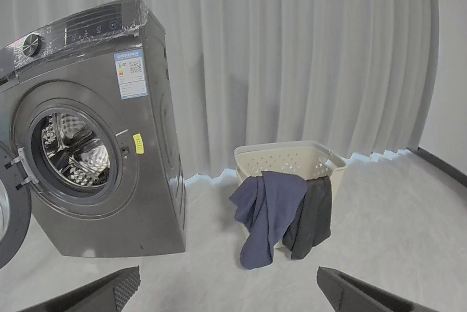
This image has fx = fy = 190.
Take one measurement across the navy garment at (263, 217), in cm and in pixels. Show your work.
Real size ~ 19.3 cm
Edge pixels: (232, 202), (286, 229)
Size in the image = sqrt((286 - 232)**2 + (229 - 202)**2) = 60 px
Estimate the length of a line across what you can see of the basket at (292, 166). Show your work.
Real size ~ 40.5 cm
Edge pixels: (234, 157), (343, 174)
Size in the image = sqrt((343 - 234)**2 + (174 - 157)**2) = 110 px
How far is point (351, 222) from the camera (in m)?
0.814
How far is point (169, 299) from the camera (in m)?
0.564
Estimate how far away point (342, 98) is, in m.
1.054
